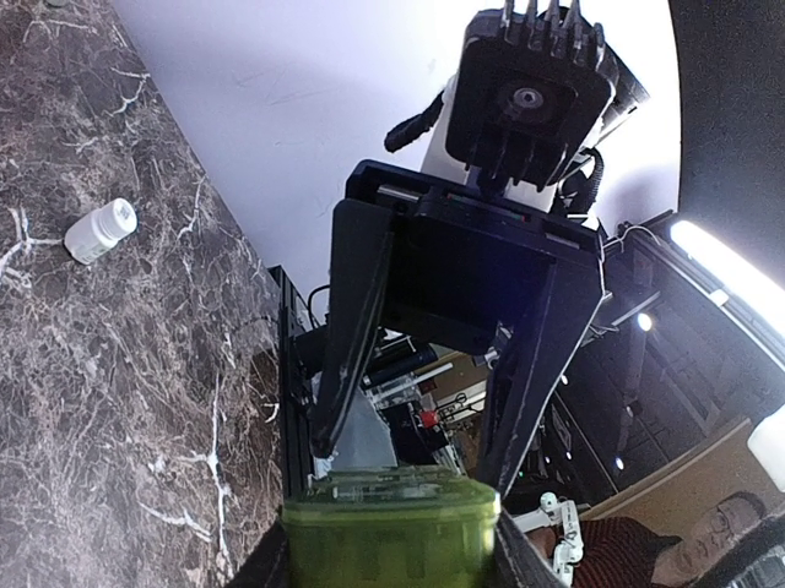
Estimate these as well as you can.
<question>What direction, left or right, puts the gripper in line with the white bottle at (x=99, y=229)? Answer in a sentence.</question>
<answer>The answer is left.</answer>
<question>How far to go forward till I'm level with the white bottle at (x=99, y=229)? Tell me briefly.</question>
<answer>Approximately 166 mm.</answer>
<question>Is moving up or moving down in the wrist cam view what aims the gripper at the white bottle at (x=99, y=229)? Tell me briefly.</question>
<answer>Up, in its own frame.</answer>
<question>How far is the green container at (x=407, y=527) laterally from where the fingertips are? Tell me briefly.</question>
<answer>Just about 2 mm to the right.</answer>
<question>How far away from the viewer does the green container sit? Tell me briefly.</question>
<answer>Estimated at 65 mm.</answer>
